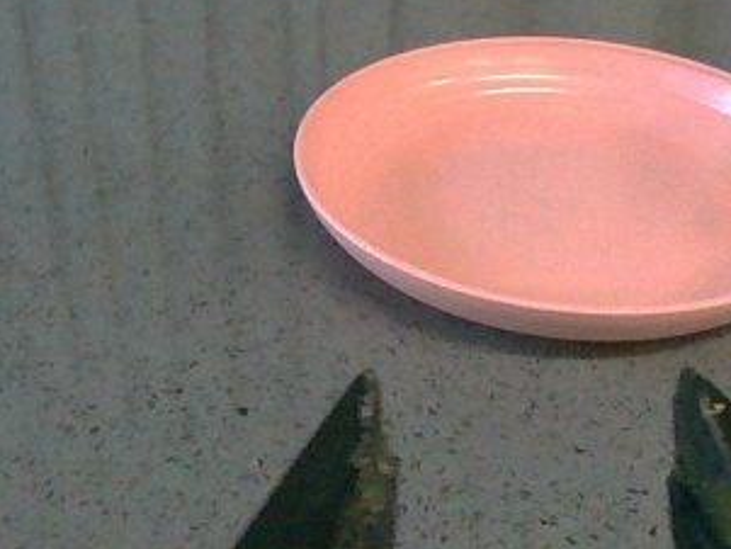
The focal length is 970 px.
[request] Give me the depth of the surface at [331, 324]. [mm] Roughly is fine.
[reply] Close to 309 mm.
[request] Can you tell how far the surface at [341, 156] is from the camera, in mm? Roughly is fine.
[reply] The surface at [341, 156] sits about 362 mm away.
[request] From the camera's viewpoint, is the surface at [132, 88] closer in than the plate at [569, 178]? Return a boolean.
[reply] False
